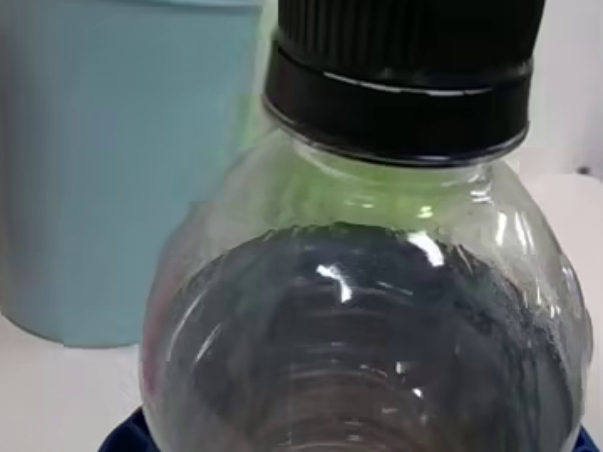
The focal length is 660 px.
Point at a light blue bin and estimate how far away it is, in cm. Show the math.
Pixel: (108, 106)
Edge pixels: (0, 148), (237, 148)
Span in pixels = 237 − 0 = 237 px
True span ≈ 13.8 cm
Depth = focal length × true span ÷ span in pixels = 660 × 13.8 ÷ 237 = 38.4 cm
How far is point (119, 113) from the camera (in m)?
0.36
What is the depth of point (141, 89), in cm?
35.4
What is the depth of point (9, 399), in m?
0.36
